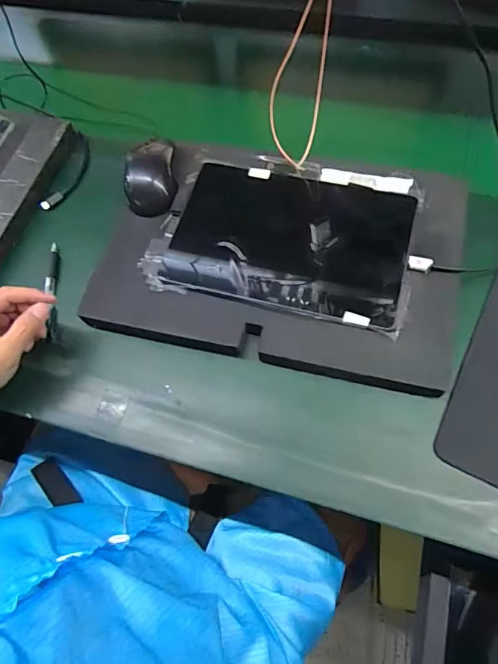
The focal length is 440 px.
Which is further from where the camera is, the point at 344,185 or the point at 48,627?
the point at 344,185

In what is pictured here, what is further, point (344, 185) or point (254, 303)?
point (344, 185)

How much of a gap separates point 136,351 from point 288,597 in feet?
1.077

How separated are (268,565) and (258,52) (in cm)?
76.2

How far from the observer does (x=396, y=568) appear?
795 millimetres

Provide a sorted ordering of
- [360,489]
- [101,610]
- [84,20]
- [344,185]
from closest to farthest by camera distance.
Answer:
[101,610]
[360,489]
[344,185]
[84,20]

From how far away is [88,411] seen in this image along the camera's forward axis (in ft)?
1.496

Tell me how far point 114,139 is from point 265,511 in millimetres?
540

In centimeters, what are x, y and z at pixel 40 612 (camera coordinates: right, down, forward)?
(-12.3, 16.5, 26.2)

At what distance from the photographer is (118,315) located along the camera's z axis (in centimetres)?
47.2

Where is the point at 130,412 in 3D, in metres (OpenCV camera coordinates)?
(-0.122, 0.082, 0.455)

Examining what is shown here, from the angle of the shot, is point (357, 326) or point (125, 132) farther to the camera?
point (125, 132)

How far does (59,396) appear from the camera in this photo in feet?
1.520

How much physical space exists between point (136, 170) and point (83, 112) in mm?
173

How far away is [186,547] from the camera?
1.606ft

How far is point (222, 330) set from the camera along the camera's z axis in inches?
17.90

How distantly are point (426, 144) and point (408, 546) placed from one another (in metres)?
0.663

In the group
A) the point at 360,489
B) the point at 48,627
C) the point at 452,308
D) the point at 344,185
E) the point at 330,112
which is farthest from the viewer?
the point at 330,112

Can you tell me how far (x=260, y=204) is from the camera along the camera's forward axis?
0.511 metres

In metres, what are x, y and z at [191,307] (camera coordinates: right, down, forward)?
(-0.060, -0.025, 0.465)

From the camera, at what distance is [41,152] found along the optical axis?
56.6cm

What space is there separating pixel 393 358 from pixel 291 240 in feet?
0.558

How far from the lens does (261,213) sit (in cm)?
51.0
